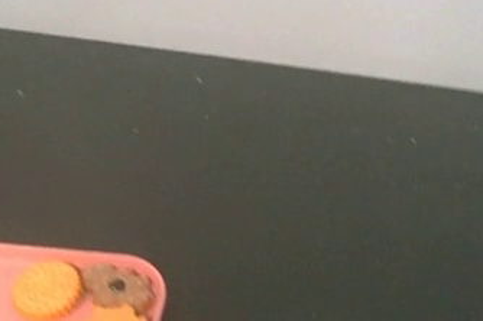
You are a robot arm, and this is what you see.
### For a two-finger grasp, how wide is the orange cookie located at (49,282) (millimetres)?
47 millimetres

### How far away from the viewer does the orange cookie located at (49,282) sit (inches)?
16.5 inches

